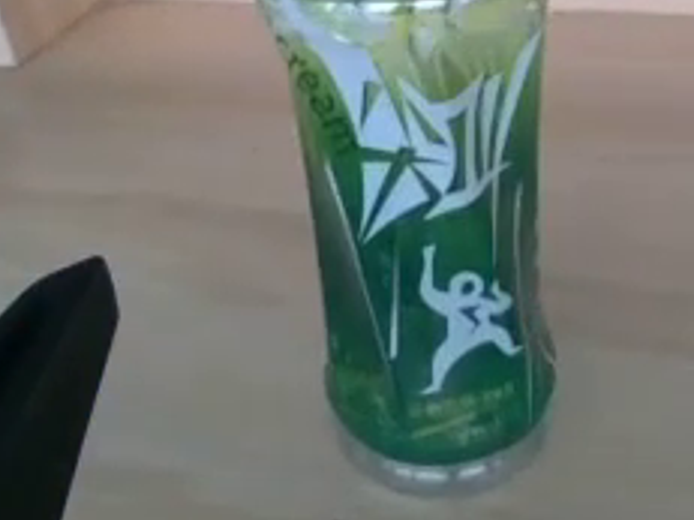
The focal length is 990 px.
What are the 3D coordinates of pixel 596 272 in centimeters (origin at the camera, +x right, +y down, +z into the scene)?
(9.3, 0.5, 35.6)

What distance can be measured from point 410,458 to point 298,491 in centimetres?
3.9

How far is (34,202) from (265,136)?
0.11 metres

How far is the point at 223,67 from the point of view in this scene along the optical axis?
0.54 meters

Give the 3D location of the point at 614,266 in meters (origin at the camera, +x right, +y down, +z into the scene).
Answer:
(0.100, 0.003, 0.358)

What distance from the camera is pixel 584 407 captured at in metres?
0.30

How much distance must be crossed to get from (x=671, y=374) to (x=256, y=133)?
0.24 meters

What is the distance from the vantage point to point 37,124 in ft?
1.70

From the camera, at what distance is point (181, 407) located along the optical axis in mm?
331

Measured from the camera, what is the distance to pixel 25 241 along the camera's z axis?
426mm

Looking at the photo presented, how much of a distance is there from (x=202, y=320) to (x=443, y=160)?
0.549 feet

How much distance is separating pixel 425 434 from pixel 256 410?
75 mm

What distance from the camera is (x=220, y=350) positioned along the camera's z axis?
0.35 meters

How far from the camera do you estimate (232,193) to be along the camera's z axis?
17.19 inches

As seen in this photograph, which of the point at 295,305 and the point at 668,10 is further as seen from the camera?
the point at 668,10

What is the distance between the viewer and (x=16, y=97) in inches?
21.60

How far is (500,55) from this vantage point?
0.22 m

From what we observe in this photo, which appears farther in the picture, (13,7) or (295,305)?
(13,7)

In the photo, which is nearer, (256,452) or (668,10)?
(256,452)

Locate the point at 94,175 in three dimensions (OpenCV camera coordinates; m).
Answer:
(-0.115, -0.038, 0.466)

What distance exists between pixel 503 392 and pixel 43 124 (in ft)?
1.09
